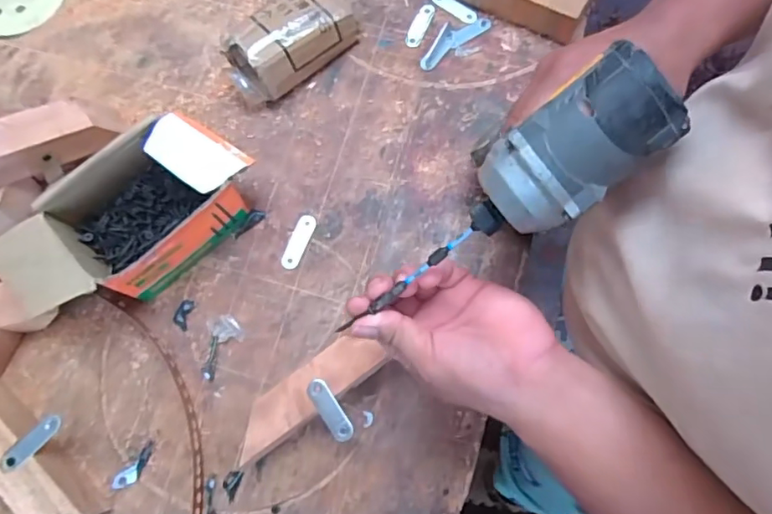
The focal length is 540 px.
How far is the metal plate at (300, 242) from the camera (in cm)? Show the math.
Edge pixels: (311, 214), (285, 269)
Real size ≈ 5.9 cm
Size in the image = √((311 − 285)² + (269 − 214)²) = 61 px
Distance from the camera = focal length × real size / size in the image = 540 × 5.9 / 61 = 52.2 cm
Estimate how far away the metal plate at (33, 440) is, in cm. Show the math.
Edge pixels: (1, 469), (60, 418)
Real size ≈ 6.4 cm
Size in the image = √((60 − 1)² + (469 − 418)²) = 78 px
Distance from the camera = focal length × real size / size in the image = 540 × 6.4 / 78 = 44.3 cm
